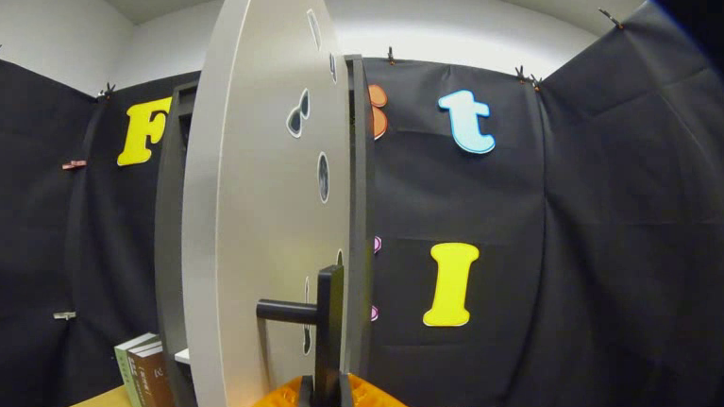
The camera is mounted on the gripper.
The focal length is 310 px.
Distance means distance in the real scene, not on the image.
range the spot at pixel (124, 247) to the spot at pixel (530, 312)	134.9 cm.
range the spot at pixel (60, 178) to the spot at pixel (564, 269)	172.7 cm.
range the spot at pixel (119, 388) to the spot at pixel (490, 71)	168.8 cm.
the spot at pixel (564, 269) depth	75.6 cm.
